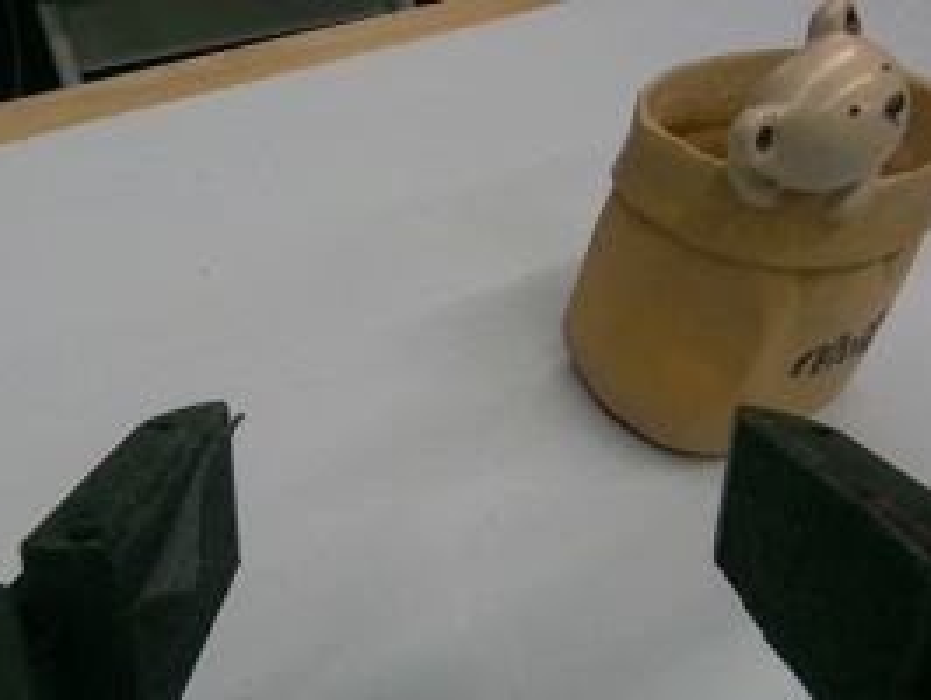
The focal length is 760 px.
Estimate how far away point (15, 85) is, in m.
1.423
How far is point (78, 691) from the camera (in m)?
0.071
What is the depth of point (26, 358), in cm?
23.5
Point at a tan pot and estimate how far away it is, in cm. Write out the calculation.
Pixel: (733, 299)
Endpoints: (614, 172), (886, 308)
Size in the image = √((886 - 614)² + (308 - 172)²) = 304 px
Physical size ≈ 7.3 cm
Distance = focal length · physical size / size in the image = 760 · 7.3 / 304 = 18.2 cm
